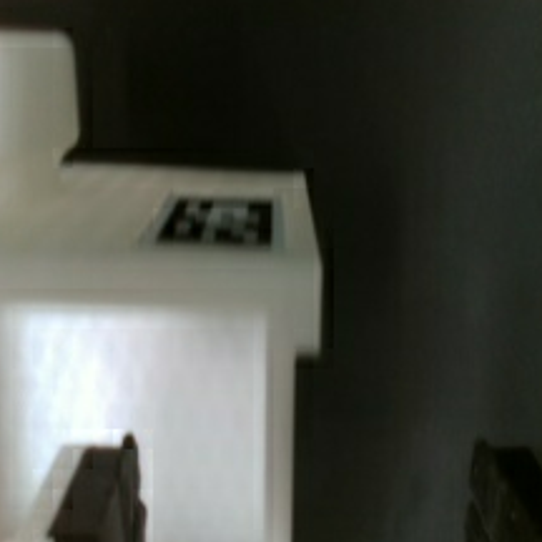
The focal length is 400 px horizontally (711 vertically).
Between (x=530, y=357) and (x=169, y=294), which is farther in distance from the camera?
(x=530, y=357)

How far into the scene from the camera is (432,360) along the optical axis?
0.363 ft

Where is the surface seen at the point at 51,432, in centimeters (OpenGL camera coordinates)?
(-6.3, -2.6, -11.5)

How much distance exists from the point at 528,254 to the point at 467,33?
38 millimetres

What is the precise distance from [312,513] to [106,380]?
6.3cm

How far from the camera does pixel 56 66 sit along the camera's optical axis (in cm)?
7.5

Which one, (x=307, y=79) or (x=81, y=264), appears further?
(x=307, y=79)

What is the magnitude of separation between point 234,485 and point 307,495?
0.071ft

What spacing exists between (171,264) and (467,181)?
0.260 feet

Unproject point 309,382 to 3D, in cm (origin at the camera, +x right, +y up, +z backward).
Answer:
(1.1, -1.8, -11.2)

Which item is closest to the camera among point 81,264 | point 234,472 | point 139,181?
point 81,264

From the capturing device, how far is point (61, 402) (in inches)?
4.47

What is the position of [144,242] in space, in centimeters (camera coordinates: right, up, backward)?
(-2.1, 0.3, -6.7)

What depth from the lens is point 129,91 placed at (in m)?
0.100

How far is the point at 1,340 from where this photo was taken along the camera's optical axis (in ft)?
0.363

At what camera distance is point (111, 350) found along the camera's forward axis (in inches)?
4.35

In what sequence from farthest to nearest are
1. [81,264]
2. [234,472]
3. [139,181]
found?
[234,472]
[139,181]
[81,264]

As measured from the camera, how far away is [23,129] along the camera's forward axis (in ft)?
0.239

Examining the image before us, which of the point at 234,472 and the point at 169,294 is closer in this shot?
the point at 169,294

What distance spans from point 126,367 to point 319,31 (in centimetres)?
7.2

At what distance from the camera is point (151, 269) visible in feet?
0.199

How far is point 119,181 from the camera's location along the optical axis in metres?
0.094

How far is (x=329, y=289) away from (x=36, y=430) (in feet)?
0.284
